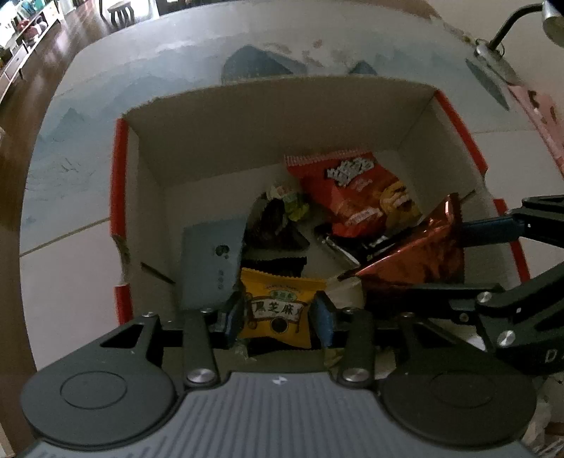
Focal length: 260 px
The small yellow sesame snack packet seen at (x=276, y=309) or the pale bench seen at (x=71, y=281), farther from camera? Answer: The pale bench lies farther out.
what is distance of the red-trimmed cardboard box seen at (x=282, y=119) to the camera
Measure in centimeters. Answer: Roughly 20.3 centimeters from the viewpoint.
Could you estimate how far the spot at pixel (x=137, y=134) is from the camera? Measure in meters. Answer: The depth is 0.167 meters.
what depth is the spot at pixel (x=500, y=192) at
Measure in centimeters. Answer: Estimated at 29.1 centimeters.
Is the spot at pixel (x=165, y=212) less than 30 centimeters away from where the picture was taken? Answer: Yes
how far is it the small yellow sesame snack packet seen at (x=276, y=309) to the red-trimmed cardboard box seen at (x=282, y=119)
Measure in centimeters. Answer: Close to 14.9 centimeters.
